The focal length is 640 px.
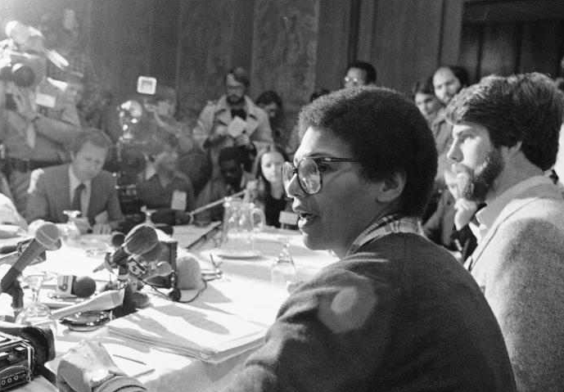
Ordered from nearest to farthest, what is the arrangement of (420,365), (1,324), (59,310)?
(420,365), (1,324), (59,310)

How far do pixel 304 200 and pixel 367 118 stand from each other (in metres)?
0.20

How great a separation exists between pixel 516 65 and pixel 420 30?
15.2 feet

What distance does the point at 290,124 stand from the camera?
776 centimetres

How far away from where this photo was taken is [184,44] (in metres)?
8.39

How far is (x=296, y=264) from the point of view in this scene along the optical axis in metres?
2.74

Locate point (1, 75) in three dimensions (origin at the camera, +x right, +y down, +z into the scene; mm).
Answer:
(-1962, -841, 4404)

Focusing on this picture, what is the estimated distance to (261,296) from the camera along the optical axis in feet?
6.88

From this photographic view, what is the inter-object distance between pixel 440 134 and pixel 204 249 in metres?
2.20

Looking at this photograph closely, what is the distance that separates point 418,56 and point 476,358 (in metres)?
6.87

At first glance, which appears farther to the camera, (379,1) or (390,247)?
(379,1)

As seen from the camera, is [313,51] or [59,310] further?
[313,51]

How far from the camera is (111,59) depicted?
749 centimetres

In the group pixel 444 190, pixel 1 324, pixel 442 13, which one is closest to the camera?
pixel 1 324

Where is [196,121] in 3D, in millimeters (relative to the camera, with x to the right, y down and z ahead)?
(-1121, -968, 8294)

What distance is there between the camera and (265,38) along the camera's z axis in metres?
8.00

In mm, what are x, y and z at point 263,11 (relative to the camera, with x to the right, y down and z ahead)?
(-240, -2297, 8050)

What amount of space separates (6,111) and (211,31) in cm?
416

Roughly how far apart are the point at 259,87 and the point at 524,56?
18.1 feet

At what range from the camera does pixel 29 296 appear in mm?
1862

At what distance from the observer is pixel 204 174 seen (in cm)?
576

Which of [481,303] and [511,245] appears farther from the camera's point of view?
[511,245]

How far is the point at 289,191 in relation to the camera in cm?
124
